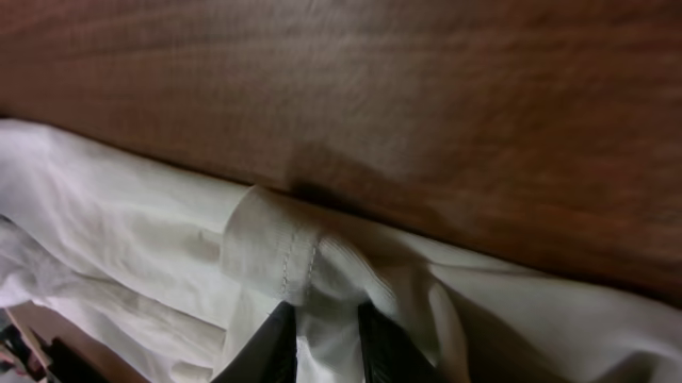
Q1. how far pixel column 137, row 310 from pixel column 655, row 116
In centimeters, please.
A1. Approximately 20.3 cm

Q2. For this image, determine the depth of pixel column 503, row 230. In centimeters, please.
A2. Approximately 7.2 cm

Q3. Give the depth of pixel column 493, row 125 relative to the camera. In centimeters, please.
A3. Approximately 6.5 cm

